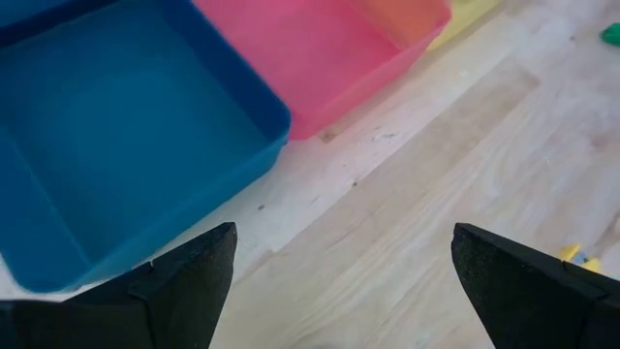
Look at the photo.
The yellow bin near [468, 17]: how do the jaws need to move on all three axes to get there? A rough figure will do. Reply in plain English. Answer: Travel 17 centimeters right, 11 centimeters up and 31 centimeters forward.
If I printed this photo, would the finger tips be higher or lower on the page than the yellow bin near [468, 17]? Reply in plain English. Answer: The finger tips are lower in the photo.
